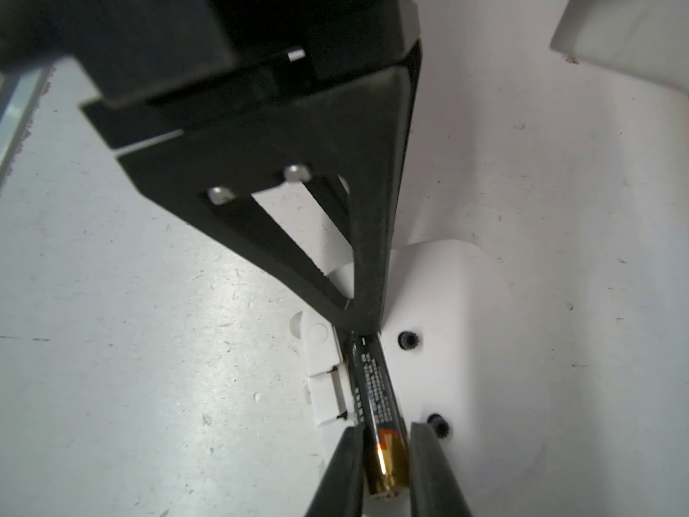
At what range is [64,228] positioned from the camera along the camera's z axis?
0.514 ft

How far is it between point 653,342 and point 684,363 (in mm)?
18

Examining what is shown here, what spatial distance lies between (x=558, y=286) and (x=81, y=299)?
0.25 m

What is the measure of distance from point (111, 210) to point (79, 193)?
0.78 inches

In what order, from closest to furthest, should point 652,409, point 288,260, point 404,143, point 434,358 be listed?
point 404,143 < point 288,260 < point 434,358 < point 652,409

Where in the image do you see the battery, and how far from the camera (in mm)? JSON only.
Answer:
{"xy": [376, 403], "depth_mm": 98}

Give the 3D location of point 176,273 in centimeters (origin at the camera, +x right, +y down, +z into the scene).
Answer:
(-8.6, 0.7, 15.4)

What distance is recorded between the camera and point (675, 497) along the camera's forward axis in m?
0.13

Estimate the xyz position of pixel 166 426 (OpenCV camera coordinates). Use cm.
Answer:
(-8.0, 7.1, 13.3)

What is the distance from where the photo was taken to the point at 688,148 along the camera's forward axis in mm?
196

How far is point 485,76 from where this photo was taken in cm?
20.5

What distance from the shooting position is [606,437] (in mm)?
141

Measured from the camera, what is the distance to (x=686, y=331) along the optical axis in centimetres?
15.7

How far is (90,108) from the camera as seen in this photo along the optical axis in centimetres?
5.6

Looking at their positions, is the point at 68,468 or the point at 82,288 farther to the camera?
the point at 82,288

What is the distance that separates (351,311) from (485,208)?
0.12m

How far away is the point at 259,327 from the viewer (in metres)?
0.15

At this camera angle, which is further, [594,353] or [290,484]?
[594,353]
